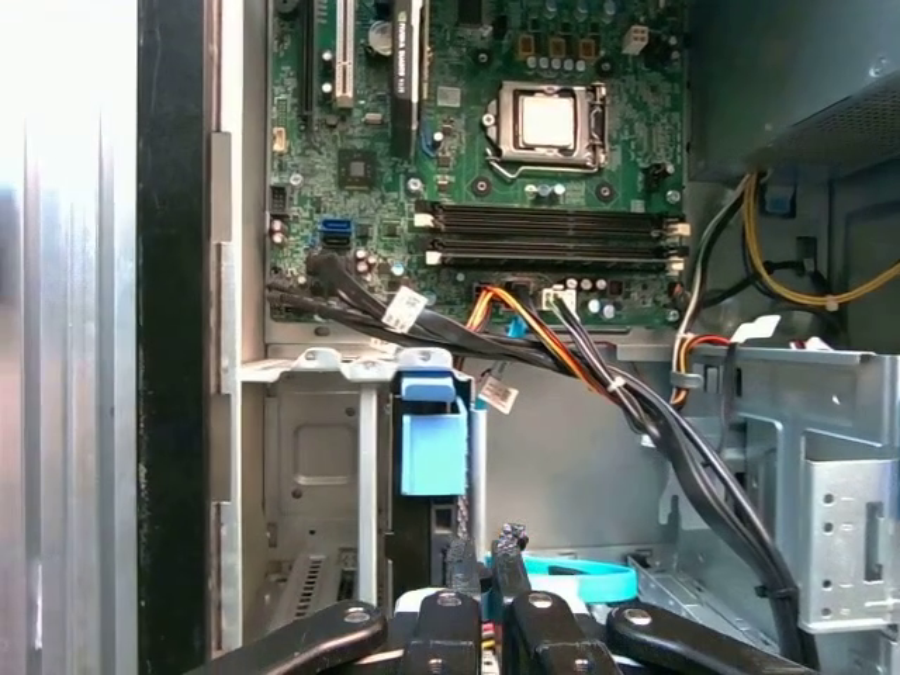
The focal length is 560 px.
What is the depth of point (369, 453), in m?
0.18
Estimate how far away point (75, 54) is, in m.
0.31
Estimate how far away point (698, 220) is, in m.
0.35
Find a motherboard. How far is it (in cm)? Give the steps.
Location: (467, 146)
Edges: (270, 165), (682, 165)
Span in the image = 682 - 270 = 412 px
Real span ≈ 24.3 cm
Depth = focal length × real span / span in the image = 560 × 24.3 / 412 = 33.0 cm
